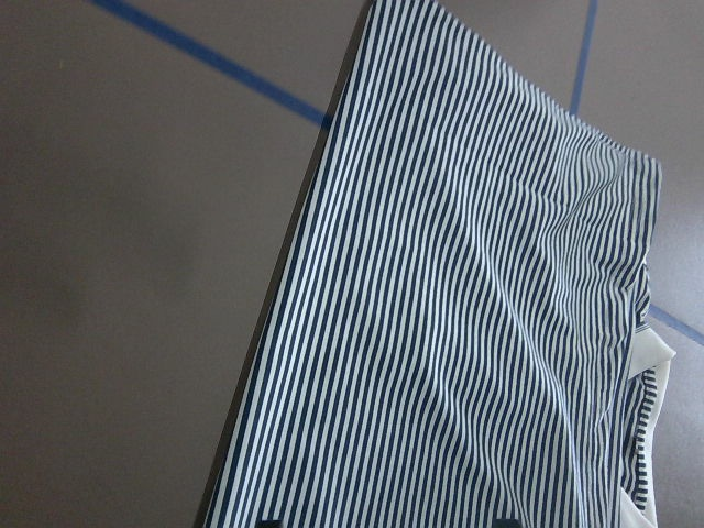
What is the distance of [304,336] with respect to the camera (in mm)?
297

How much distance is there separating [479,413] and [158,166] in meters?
0.260

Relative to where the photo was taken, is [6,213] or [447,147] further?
[447,147]

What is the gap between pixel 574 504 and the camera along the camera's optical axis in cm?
38.2

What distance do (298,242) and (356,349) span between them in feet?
0.244

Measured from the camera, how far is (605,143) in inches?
17.46

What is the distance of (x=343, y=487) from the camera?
0.989 ft

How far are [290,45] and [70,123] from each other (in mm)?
133

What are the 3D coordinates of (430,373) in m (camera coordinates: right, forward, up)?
(0.051, 0.335, -0.070)

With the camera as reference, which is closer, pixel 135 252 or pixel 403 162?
pixel 135 252

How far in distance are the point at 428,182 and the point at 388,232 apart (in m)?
0.049

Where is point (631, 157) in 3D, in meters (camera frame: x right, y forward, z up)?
(0.252, 0.461, 0.099)

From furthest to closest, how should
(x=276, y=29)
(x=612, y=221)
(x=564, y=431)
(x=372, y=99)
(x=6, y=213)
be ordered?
(x=612, y=221) > (x=564, y=431) > (x=372, y=99) > (x=276, y=29) > (x=6, y=213)

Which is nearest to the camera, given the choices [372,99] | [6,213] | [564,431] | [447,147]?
[6,213]

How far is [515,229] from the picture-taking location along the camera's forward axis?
1.282 ft

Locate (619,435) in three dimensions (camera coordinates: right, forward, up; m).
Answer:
(0.220, 0.421, -0.139)

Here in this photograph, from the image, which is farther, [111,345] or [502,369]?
[502,369]

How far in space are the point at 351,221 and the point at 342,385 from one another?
0.100 m

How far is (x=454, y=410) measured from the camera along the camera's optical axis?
13.57 inches

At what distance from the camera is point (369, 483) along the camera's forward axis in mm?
310

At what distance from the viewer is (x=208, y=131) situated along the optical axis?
0.916ft

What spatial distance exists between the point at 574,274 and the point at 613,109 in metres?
0.163

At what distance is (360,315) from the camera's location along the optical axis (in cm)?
31.6
